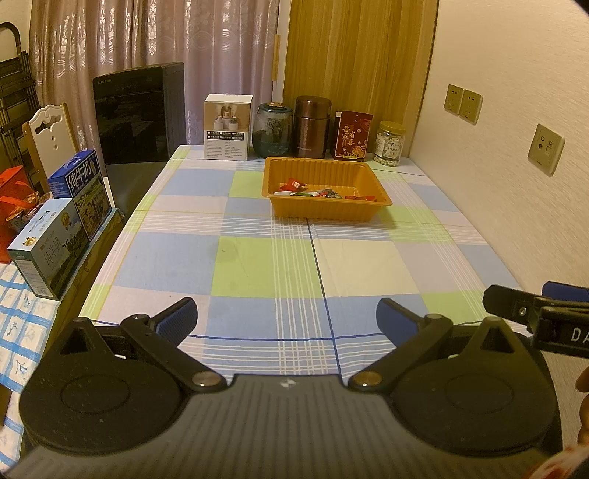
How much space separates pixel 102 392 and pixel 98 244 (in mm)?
1054

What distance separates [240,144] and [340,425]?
79.8 centimetres

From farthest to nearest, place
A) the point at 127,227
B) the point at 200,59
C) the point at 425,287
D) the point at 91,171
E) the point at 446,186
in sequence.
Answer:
the point at 200,59, the point at 91,171, the point at 446,186, the point at 127,227, the point at 425,287

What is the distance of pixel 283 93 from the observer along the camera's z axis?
805 millimetres

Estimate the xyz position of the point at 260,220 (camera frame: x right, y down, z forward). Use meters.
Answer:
(-0.057, -0.025, 0.571)

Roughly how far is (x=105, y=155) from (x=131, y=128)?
18.1 centimetres

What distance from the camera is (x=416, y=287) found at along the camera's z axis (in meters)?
0.446

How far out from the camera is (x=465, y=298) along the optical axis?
16.78 inches

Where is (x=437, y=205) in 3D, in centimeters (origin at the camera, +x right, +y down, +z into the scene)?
(42.6, -7.8, 69.7)

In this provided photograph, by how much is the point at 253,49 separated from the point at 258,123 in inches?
36.88

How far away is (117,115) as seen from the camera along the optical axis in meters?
0.831

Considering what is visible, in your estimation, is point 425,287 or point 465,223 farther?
point 465,223

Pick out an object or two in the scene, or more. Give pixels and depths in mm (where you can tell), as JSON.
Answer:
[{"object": "orange ribbed plastic tray", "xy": [325, 211], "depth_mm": 570}, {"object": "checked tablecloth", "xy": [257, 258], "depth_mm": 481}, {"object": "chair", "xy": [49, 136]}]

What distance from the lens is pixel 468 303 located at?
1.365 feet

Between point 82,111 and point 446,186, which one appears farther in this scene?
point 82,111

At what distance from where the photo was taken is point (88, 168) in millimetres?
798

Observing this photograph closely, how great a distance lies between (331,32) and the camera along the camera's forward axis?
68.3 centimetres

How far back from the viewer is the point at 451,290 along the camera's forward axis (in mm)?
442
